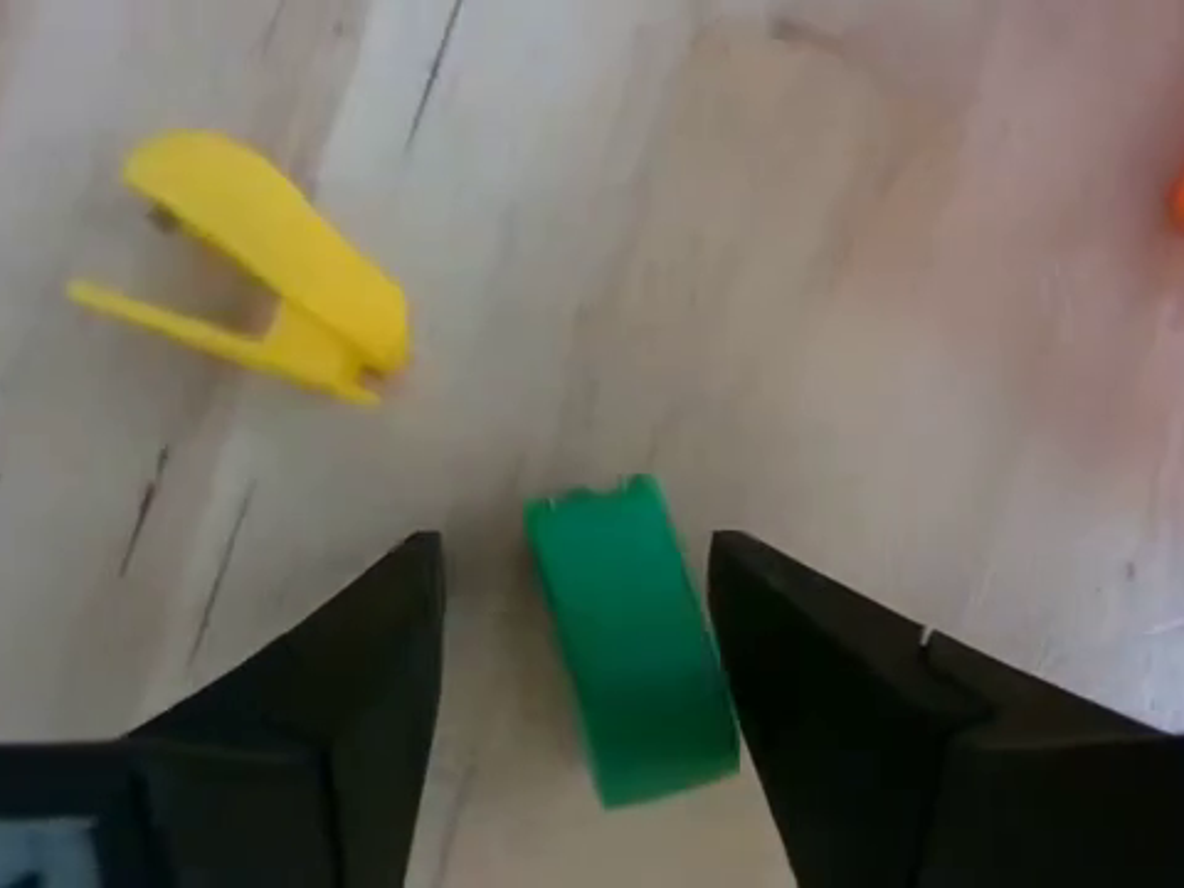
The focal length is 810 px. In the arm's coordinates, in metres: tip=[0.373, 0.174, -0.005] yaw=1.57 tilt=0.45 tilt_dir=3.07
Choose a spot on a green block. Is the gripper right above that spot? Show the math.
Green block: at (635, 640)
Going straight down, the gripper lands at: (598, 577)
Gap right in the image ≈ 0.002 m
Gap up in the image ≈ -0.006 m
Image right, in the arm's axes = (cos(yaw), sin(yaw)) = (cos(1.57), sin(1.57)) = (0.001, 1.000)
Image up, in the arm's axes = (-sin(yaw), cos(yaw)) = (-1.000, 0.001)
Move = gap right × image right + gap up × image up = 0.002 × (0.001, 1.000) + (-0.006) × (-1.000, 0.001) = (0.006, 0.002) m
Target = tip + move = (0.373, 0.174) + (0.006, 0.002) = (0.379, 0.176) m
Length of the move = √(0.006² + 0.002²) = 0.006 m
Lined up (within 0.02 m)? 0.006 < 0.02, so yes
